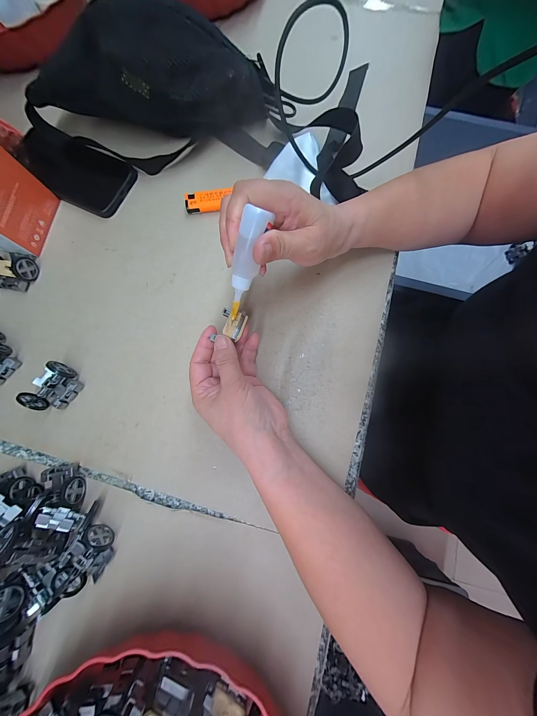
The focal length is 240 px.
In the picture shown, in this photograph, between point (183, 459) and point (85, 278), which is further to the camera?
point (85, 278)

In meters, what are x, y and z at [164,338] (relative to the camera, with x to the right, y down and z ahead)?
(-0.121, -0.023, 0.275)

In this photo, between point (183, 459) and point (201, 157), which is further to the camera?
point (201, 157)

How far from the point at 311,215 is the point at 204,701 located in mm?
387

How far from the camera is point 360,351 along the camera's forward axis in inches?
10.49

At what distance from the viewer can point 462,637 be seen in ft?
0.493

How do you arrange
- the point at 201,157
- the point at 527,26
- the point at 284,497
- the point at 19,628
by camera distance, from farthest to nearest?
the point at 527,26, the point at 201,157, the point at 19,628, the point at 284,497

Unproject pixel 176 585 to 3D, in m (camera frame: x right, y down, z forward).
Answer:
(-0.090, 0.224, 0.232)

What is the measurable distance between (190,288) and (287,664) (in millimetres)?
389

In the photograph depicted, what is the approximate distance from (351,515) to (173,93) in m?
0.479

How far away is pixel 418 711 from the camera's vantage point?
15.4cm

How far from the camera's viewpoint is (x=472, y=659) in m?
0.140

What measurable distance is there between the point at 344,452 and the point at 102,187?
52.5 centimetres

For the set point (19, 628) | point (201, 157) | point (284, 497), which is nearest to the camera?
point (284, 497)

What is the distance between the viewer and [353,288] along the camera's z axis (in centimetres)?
27.9

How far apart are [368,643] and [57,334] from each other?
413 mm

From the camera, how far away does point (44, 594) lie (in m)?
0.221

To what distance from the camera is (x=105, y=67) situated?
24.8 cm

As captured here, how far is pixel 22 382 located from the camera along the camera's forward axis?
0.269 meters

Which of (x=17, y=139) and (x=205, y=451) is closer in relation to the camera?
(x=205, y=451)

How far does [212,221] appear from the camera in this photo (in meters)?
0.305

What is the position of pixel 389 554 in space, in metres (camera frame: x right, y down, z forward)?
(0.100, 0.163, 0.196)

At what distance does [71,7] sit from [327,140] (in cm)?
41.4
